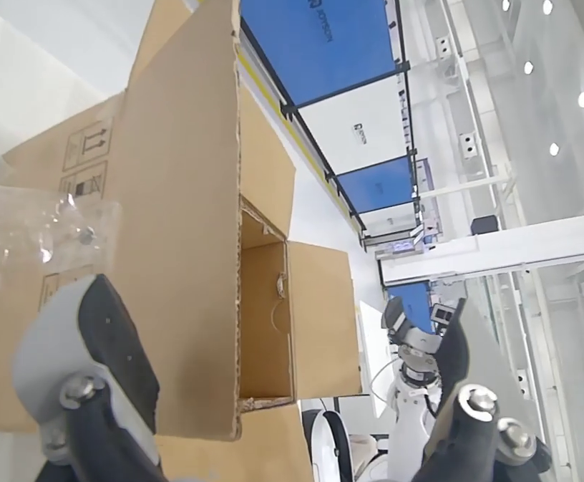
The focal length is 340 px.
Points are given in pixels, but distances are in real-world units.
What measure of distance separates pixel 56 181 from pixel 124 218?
9.2 centimetres

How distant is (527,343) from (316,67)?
637.8cm

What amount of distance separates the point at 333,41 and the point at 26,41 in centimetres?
270.4

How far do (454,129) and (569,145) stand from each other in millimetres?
1696

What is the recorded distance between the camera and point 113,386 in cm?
7.4

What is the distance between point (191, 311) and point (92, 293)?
0.176 feet

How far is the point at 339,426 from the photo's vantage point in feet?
6.79

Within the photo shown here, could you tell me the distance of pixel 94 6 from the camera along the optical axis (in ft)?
4.40

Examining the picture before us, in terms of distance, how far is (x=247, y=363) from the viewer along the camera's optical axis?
0.48 m

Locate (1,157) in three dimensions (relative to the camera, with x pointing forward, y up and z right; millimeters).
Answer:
(300, 75, -261)

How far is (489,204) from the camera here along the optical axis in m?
6.20

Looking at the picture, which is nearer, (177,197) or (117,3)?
(177,197)

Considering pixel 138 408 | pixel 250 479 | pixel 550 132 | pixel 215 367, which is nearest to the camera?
pixel 138 408

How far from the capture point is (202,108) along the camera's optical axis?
0.588 feet

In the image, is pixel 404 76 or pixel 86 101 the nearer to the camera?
pixel 86 101

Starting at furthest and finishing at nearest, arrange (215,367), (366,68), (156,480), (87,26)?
(366,68) > (87,26) > (215,367) > (156,480)

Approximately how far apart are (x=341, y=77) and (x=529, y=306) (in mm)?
5963

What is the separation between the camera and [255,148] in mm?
431

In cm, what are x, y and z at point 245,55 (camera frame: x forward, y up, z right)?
(262.4, 134.1, -33.8)

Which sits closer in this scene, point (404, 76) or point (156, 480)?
point (156, 480)

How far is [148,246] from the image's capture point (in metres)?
0.18

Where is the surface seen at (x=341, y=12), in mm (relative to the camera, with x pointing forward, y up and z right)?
(2465, 1539, 327)

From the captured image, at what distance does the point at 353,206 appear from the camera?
5.10 metres
